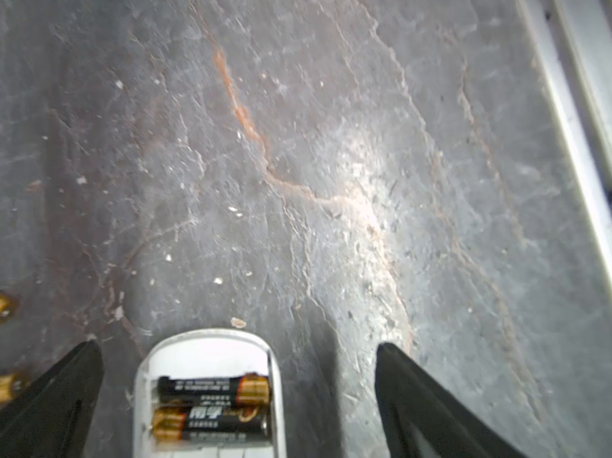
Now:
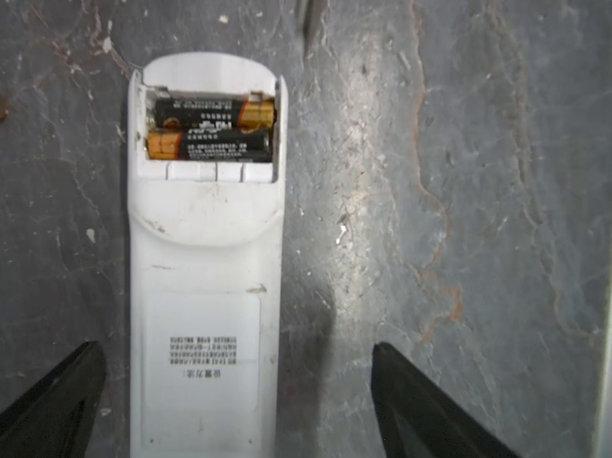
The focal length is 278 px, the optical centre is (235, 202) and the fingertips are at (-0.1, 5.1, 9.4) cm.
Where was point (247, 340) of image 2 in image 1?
out of view
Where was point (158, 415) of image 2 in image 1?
out of view
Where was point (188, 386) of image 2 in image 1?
out of view
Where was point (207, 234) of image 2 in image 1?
out of view
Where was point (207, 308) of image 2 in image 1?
out of view
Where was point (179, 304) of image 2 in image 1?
out of view
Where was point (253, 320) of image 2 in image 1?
out of view
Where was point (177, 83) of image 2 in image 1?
[178, 372]
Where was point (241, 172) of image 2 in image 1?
[243, 456]
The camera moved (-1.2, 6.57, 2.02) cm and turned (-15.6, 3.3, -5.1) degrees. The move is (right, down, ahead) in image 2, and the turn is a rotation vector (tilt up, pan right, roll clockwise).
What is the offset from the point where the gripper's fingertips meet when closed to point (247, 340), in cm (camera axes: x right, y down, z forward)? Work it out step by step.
In image 1: out of view, so can't triangulate
Depth by eye: about 9.8 cm
Right of the camera: about 0.4 cm
Down from the camera: about 4.6 cm
From the fingertips = (right, down, depth) - fingertips = (0.4, 4.6, 9.8) - (-0.1, 5.1, 9.4) = (0.5, -0.5, 0.4) cm
Would closing now pinch that exact spot? maybe
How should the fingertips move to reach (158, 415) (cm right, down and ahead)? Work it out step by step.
In image 1: out of view, so can't triangulate
Depth by eye: about 9.8 cm
Right of the camera: about -2.7 cm
Down from the camera: about 7.1 cm
From the fingertips = (right, down, depth) - fingertips = (-2.7, 7.1, 9.8) - (-0.1, 5.1, 9.4) = (-2.6, 2.0, 0.4) cm
Would closing now pinch that exact spot? no
